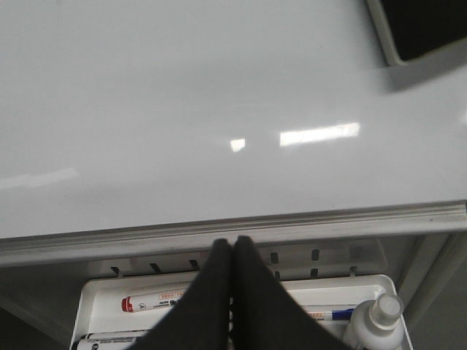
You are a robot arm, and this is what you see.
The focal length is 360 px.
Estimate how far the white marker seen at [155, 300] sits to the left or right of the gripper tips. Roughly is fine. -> It comes to 3 in left.
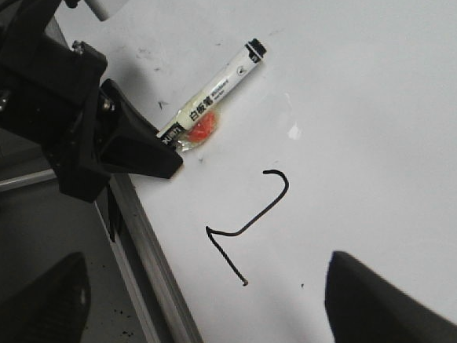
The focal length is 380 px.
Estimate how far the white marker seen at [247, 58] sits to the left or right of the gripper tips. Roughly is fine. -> It comes to 1 in right.
